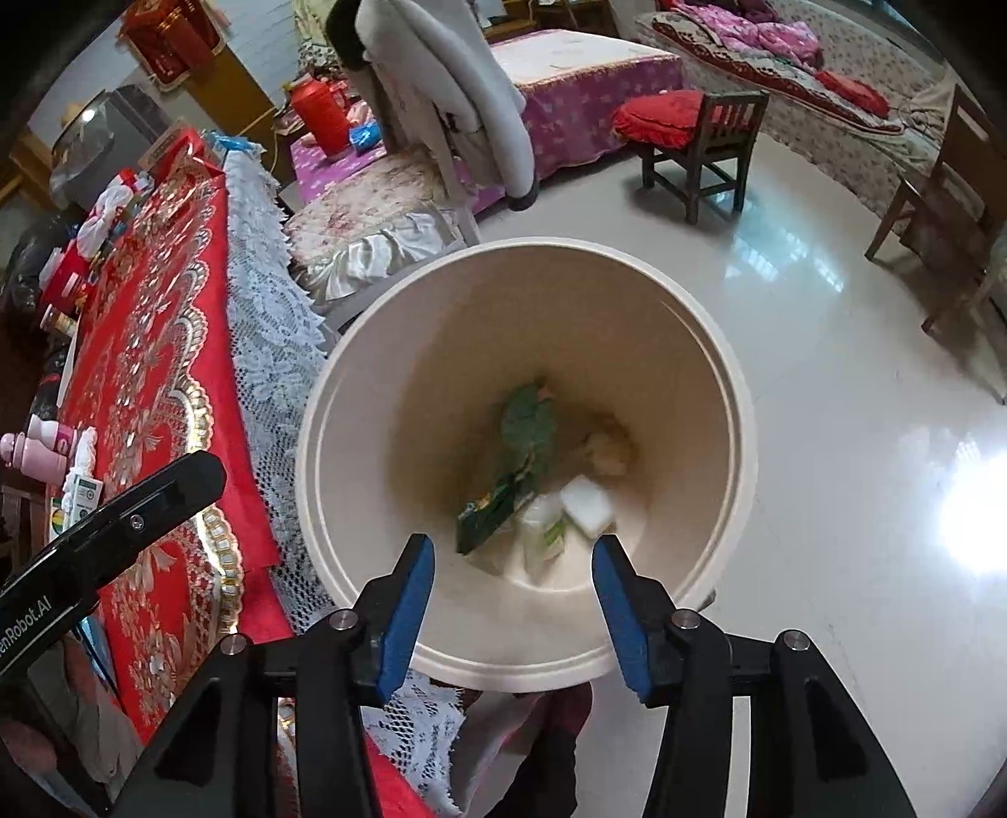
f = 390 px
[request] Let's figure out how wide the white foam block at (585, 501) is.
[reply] 6.2 centimetres
